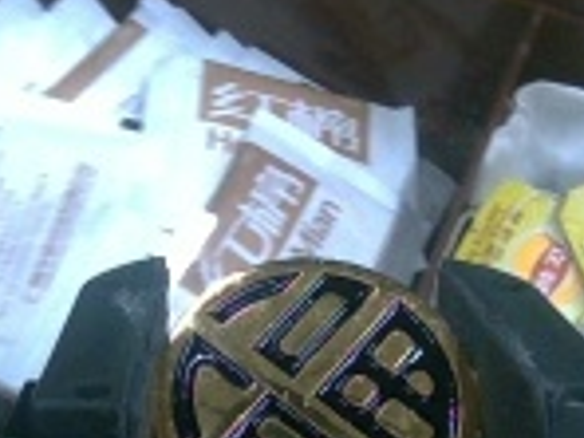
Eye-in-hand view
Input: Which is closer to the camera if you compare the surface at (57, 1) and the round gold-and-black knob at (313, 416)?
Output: The round gold-and-black knob at (313, 416)
